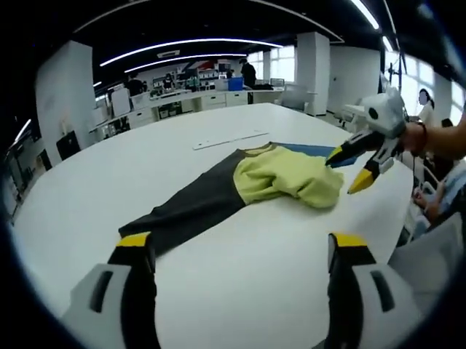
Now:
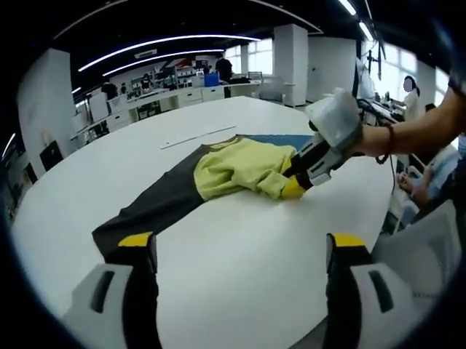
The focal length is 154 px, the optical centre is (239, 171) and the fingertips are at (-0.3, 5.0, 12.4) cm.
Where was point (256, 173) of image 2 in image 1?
[295, 180]
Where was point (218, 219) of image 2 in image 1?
[260, 223]
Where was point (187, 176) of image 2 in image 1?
[226, 179]
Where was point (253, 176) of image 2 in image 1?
[293, 183]
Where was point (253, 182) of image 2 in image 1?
[294, 189]
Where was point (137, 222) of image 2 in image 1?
[172, 223]
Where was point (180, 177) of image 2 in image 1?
[218, 179]
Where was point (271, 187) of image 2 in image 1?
[312, 194]
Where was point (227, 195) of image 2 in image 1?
[267, 201]
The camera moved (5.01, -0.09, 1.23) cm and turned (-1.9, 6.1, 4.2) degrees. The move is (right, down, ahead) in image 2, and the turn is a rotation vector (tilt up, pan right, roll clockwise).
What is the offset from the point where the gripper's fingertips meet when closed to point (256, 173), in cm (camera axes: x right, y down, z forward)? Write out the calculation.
Match in image 1: (295, 180)
Lens distortion: too large to triangulate
Depth ≈ 29.3 cm
Right of the camera ≈ 3.1 cm
Down from the camera ≈ 0.3 cm
From the fingertips = (right, down, depth) - fingertips = (3.1, 0.3, 29.3) - (-0.3, 5.0, 12.4) = (3.4, -4.7, 16.9) cm
Is that point where the fingertips would close? no
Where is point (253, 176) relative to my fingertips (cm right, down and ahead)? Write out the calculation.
Match in image 1: (293, 183)
Lens distortion: too large to triangulate
Depth ≈ 28.2 cm
Right of the camera ≈ 2.4 cm
Down from the camera ≈ 0.9 cm
From the fingertips = (right, down, depth) - fingertips = (2.4, 0.9, 28.2) - (-0.3, 5.0, 12.4) = (2.7, -4.1, 15.8) cm
Is that point where the fingertips would close? no
